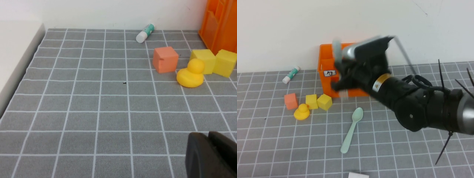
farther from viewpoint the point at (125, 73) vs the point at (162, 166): the point at (125, 73)
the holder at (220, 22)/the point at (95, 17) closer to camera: the holder at (220, 22)
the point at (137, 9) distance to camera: 59.0 centimeters
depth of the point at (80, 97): 40.5 centimeters
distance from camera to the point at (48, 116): 36.9 centimeters
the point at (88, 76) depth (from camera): 45.6 centimeters
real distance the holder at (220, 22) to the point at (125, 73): 21.9 centimeters
